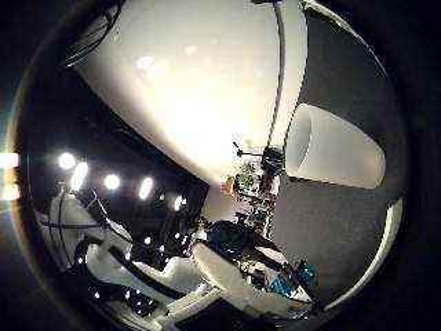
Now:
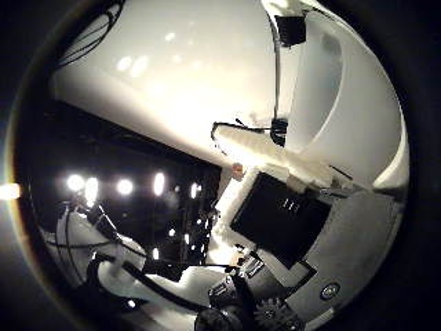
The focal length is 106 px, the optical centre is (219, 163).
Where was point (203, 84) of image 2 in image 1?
[211, 105]
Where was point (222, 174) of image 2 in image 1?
[209, 192]
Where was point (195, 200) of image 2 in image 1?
[177, 213]
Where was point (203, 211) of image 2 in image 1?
[183, 226]
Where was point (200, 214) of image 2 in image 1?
[180, 228]
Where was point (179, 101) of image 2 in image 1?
[186, 114]
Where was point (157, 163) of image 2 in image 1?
[148, 166]
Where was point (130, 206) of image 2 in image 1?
[113, 203]
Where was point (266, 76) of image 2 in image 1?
[266, 109]
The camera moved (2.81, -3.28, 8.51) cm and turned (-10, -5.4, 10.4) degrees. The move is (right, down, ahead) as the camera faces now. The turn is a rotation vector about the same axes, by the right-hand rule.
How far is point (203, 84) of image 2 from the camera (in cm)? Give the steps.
Match in image 1: (211, 105)
Lens distortion: too large to triangulate
Depth ≈ 75.0 cm
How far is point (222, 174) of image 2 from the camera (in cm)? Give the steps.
Match in image 1: (209, 192)
Lens distortion: small
Without the rotation = (209, 192) rotated by (10, 5.4, -10.4) degrees = (223, 173)
Parallax in x = 223 − 222 = 1 px, too small to triangulate
Depth ≈ 715.7 cm
